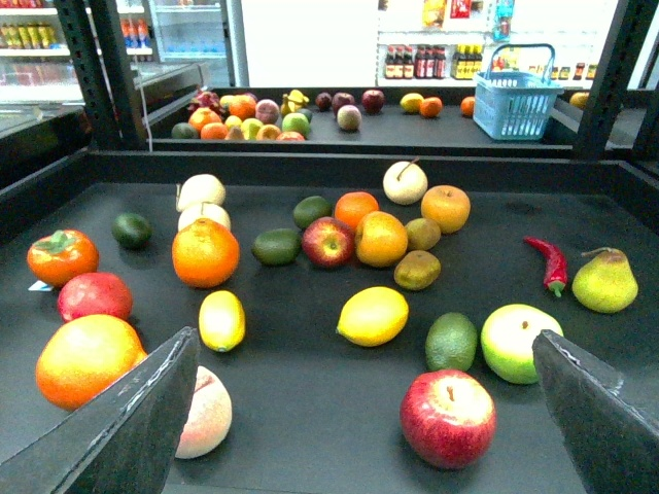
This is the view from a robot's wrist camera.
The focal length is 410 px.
Which horizontal direction, as seen in the wrist camera image, should the yellow lemon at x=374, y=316 be moved so it's aligned with the gripper?

left

Would moving right or moving left take the gripper toward the red apple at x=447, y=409?

right

Assuming the red apple stays put, should the yellow lemon be carried down or up in the picture to reach it?

down

Would the gripper's fingertips be past the yellow lemon after a 8 inches push forward? Answer yes or no.

no

